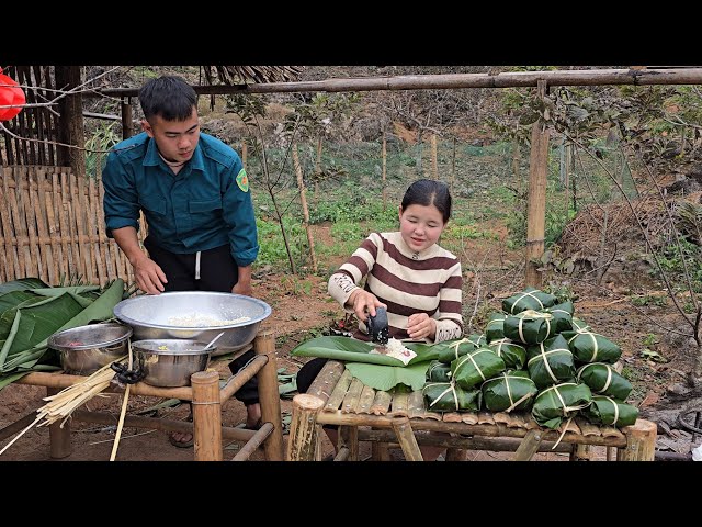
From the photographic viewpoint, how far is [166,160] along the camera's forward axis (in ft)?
9.89

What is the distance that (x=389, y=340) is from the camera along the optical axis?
282 centimetres

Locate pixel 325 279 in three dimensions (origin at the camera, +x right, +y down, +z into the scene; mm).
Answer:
(-323, 200, 7766)

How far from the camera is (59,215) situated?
4.93 m

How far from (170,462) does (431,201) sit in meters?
1.92

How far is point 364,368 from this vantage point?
8.31ft

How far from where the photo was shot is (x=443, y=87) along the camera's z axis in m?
4.00

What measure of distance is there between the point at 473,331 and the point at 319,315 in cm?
162

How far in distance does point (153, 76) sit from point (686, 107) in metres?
12.4

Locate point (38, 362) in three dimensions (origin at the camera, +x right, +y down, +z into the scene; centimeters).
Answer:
(-122, 39, 242)

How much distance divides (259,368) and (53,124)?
437cm

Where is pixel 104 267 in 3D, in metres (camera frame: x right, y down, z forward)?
(-2.08, 0.03, 5.23)

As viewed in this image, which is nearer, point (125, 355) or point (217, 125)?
point (125, 355)

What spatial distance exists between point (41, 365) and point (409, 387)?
1429 millimetres

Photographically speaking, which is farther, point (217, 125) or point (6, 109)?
point (217, 125)

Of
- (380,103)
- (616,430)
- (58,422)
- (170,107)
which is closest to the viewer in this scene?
(616,430)

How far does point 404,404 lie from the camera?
2.26 m

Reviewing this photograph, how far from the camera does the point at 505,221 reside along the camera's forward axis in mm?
10039

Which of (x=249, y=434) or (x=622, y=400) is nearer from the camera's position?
(x=622, y=400)

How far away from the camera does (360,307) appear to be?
279cm

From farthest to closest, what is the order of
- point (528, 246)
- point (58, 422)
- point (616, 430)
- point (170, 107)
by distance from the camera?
point (528, 246)
point (58, 422)
point (170, 107)
point (616, 430)

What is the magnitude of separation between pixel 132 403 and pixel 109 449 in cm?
70

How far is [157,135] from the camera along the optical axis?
8.96 ft
